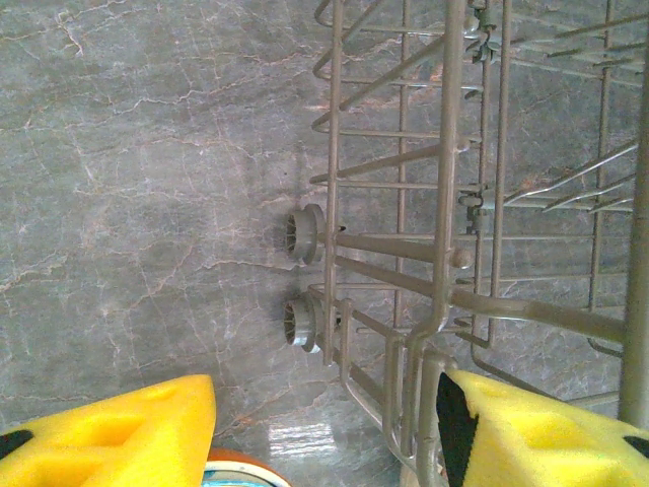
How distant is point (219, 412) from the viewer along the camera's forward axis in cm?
24.3

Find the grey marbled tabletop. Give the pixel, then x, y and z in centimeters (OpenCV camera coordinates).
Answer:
(141, 204), at (-10.0, -2.2, 22.3)

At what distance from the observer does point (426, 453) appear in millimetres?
110

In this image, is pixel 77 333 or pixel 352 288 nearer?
pixel 77 333

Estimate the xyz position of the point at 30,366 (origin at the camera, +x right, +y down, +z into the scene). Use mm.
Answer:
(-153, 65, 209)

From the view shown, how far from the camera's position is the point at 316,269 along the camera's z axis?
0.850 feet

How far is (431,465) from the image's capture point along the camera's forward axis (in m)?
0.11

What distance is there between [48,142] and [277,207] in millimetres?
127

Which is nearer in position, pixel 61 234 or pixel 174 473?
pixel 174 473

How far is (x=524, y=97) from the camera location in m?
0.31

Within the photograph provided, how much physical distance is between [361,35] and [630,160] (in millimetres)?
270

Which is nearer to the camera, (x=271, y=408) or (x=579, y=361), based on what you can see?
(x=271, y=408)

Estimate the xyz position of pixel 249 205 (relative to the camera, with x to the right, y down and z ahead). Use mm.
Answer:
(-42, -24, 243)

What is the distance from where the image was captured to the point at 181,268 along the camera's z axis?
23.2cm

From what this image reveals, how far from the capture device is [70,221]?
21.2 cm

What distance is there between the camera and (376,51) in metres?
0.26

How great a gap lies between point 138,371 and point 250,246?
9.6cm

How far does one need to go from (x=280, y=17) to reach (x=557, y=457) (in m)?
0.26
